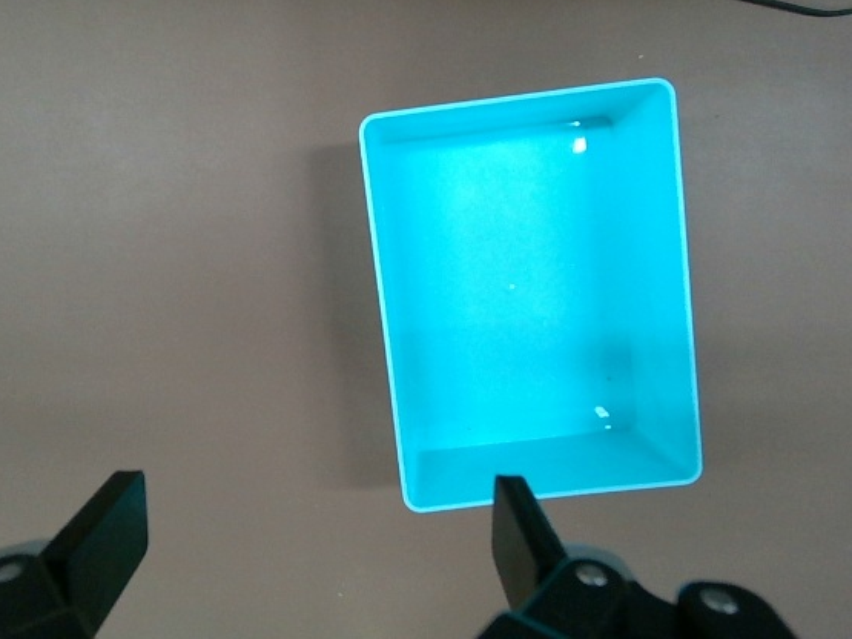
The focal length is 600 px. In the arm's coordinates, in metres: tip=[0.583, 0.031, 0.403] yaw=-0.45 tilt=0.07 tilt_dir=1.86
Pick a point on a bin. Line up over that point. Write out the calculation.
Bin: at (386, 301)
Going straight down, the gripper lands at: (370, 309)
Offset right in the picture ≈ 0.015 m
Offset up in the picture ≈ 0.016 m
Picture right, in the arm's axes = (cos(yaw), sin(yaw)) = (cos(-0.45), sin(-0.45)) = (0.900, -0.435)
Picture up, in the arm's axes = (-sin(yaw), cos(yaw)) = (0.435, 0.900)
Move = offset right × picture right + offset up × picture up = 0.015 × (0.900, -0.435) + 0.016 × (0.435, 0.900) = (0.020, 0.008) m
Goal = tip + move = (0.583, 0.031) + (0.020, 0.008) = (0.603, 0.039) m
Length of the move = √(0.020² + 0.008²) = 0.022 m
Lined up before moving (within 0.02 m)? 0.022 ≥ 0.02, so no
